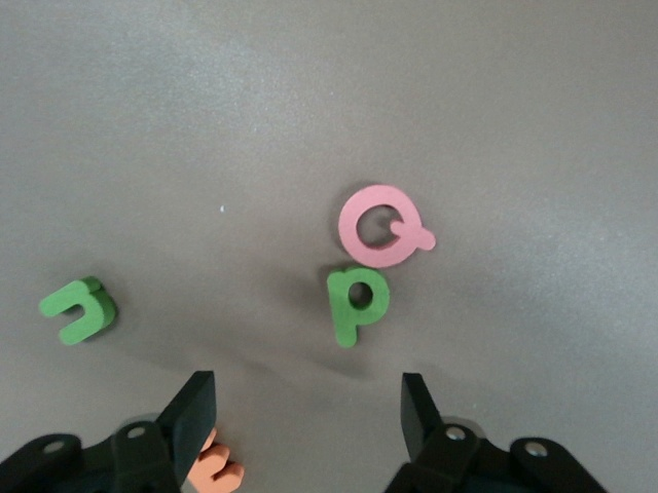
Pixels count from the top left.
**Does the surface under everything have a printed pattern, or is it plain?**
It's plain grey with a soft sheen and no printed pattern.

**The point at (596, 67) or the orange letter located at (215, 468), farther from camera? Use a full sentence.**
In this photo, of the point at (596, 67) and the orange letter located at (215, 468), the more distant one is the orange letter located at (215, 468).

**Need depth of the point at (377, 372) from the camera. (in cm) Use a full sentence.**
The range from the camera to the point at (377, 372) is 17.8 centimetres.

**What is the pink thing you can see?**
It's a letter Q.

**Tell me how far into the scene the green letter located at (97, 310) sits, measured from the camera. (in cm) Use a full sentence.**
The green letter located at (97, 310) sits 16.8 centimetres from the camera.

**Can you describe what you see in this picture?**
A few colourful letter shapes lie scattered on a plain grey surface, with two black gripper fingers reaching in from the bottom edge.

